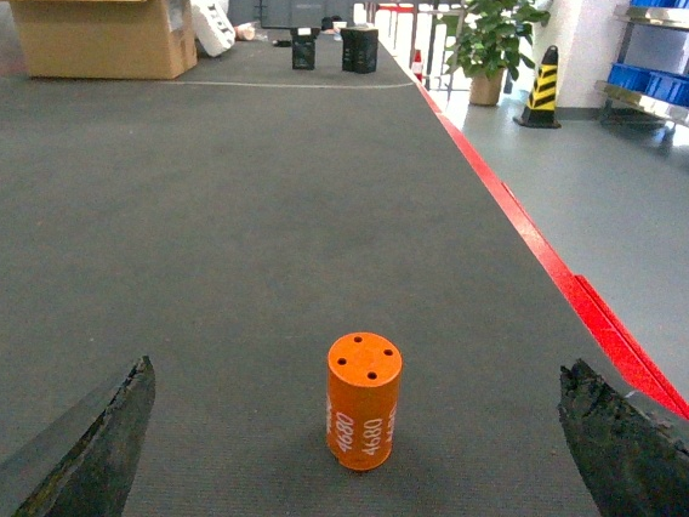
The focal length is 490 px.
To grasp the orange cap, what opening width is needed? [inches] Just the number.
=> 1.6
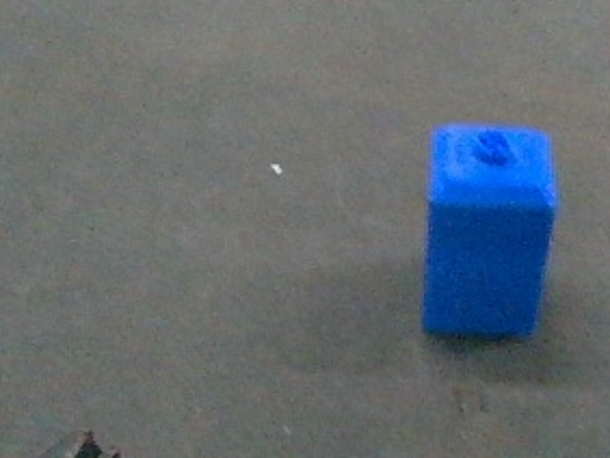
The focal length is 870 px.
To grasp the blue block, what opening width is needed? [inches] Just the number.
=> 1.7
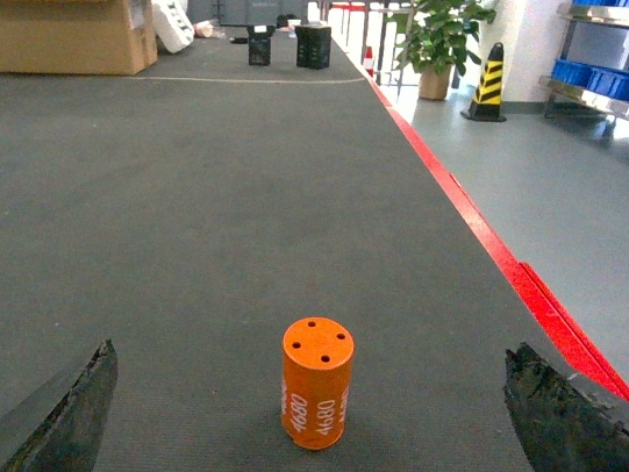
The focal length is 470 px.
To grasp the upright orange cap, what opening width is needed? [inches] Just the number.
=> 1.6
